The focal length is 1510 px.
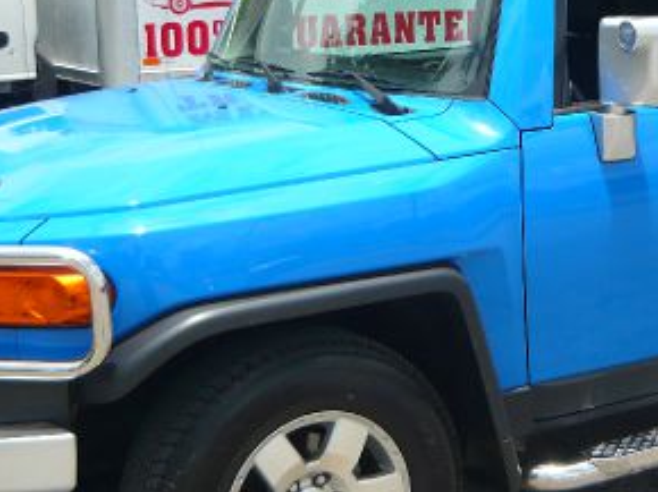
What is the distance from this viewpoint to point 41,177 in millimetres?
3623

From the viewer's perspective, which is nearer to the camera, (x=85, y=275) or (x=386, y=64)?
(x=85, y=275)

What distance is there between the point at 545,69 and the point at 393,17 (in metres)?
0.58

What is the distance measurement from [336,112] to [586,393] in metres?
1.02

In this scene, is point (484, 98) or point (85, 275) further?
point (484, 98)

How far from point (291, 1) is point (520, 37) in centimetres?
110

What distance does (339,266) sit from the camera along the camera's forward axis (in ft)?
11.7

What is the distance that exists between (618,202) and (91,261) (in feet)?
4.68

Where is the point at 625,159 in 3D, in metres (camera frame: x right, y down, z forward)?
(0.78, -0.23, 3.94)

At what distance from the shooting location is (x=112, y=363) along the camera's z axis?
3382 millimetres

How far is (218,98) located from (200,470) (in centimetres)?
135

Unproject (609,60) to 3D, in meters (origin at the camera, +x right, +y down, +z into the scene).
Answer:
(0.72, -0.48, 3.83)

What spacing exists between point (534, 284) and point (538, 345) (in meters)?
0.17

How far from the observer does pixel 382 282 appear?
3.62 m

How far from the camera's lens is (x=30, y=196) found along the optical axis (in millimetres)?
3523

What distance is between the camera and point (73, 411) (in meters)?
3.45

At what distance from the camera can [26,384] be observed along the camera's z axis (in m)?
3.39

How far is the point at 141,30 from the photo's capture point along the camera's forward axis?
26.2 feet

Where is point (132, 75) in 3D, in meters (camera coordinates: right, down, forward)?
(-1.03, -0.89, 8.08)

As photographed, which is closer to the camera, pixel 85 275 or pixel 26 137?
pixel 85 275

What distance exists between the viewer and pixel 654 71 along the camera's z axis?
3723 millimetres
